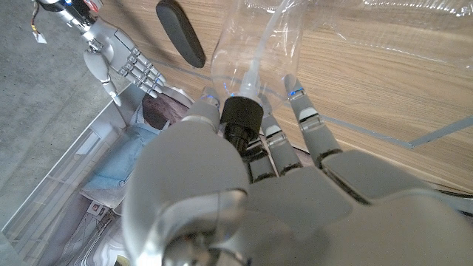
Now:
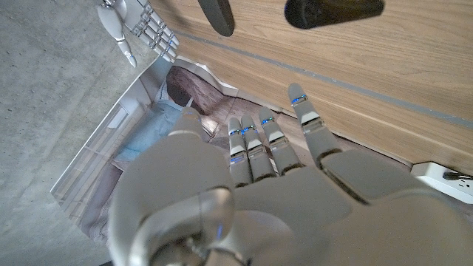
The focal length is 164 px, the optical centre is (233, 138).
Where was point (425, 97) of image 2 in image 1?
[367, 122]
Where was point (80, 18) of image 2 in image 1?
[48, 44]
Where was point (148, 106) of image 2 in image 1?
[123, 130]
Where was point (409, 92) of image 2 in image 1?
[354, 118]
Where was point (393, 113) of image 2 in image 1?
[347, 134]
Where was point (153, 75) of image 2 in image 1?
[128, 99]
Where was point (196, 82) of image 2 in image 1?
[172, 105]
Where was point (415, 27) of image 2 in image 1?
[348, 71]
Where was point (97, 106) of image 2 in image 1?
[64, 131]
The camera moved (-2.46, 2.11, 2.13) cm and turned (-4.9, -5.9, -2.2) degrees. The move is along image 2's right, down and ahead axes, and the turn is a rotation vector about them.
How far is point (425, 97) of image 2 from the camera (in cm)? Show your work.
Match in image 1: (367, 122)
Lens distortion: small
Corrected for the turn = (367, 122) rotated by (4.9, 5.9, 2.2) degrees = (401, 111)
Shift in x = 401 - 425 = -24 px
Pixels from centre = 401 - 233 = 168 px
Depth = (focal length * move right - pixels from centre * move ahead) / shift = (164 * (-2.46) - 168 * 2.13) / (-24) = (-403.44 - 357.84) / (-24) = -761.28 / (-24) = 31.7 cm
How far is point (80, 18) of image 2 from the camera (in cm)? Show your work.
Match in image 1: (48, 44)
Lens distortion: small, but non-square pixels can throw off triangulation
Estimated depth ≈ 68.1 cm
